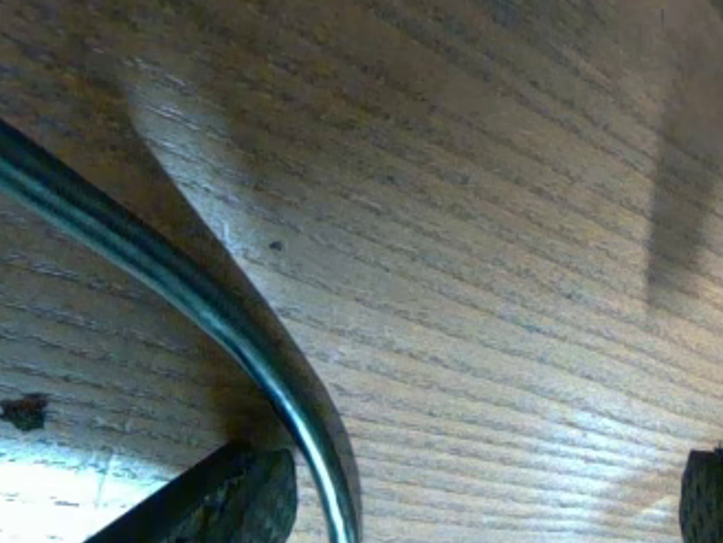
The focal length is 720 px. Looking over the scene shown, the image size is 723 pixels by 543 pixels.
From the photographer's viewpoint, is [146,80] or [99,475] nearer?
[146,80]

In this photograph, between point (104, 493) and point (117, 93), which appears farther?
point (104, 493)

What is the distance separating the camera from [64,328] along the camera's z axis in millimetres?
83

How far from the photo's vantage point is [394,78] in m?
0.076

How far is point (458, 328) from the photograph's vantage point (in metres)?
0.099

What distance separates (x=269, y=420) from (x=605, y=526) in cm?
8.1

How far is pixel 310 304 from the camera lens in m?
0.090

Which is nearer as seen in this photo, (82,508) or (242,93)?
(242,93)

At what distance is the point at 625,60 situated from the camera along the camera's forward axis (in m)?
0.083

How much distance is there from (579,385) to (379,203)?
52mm

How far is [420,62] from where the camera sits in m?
0.076

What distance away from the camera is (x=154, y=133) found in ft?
0.240

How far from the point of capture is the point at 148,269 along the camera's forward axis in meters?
0.080

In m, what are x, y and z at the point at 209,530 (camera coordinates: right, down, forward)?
(-0.016, 0.029, 0.086)

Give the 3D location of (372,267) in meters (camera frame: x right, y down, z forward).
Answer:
(0.002, -0.001, 0.089)

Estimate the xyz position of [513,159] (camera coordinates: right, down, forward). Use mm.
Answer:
(19, -14, 86)

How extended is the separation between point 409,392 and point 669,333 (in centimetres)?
4.6

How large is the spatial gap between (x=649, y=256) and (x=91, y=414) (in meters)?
0.077

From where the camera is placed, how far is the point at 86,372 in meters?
0.086

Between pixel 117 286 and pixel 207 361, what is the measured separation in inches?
0.58
